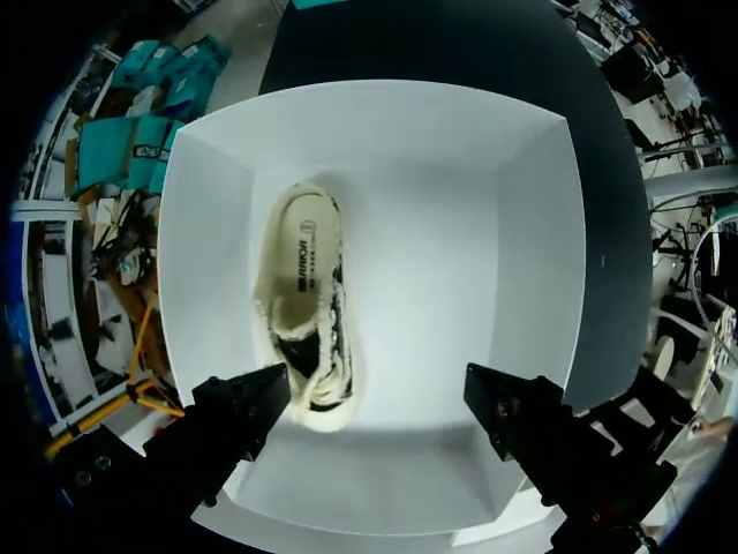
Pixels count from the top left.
Does the shoe @ (307, 307) sit beyond the 0.4 m mark from the camera?
=> No
How far away does the point at (197, 165) sit from the point where this was shot (m)?
=> 0.149 m
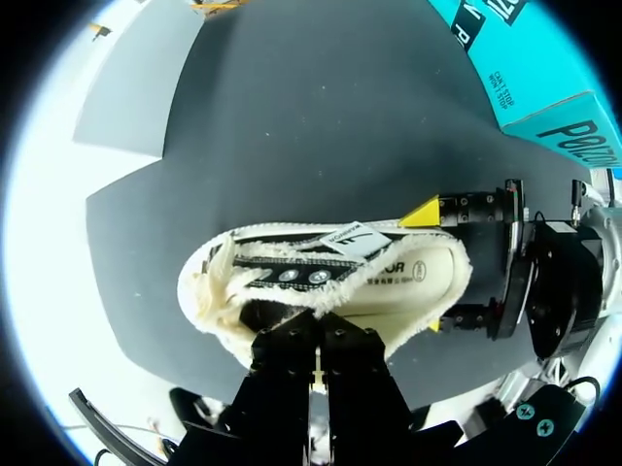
Does the shoe @ (389, 281) sit beyond the 0.3 m mark from the camera?
=> No
How far away does the point at (427, 392) sit from the point where this was shot (m)?
=> 0.196 m
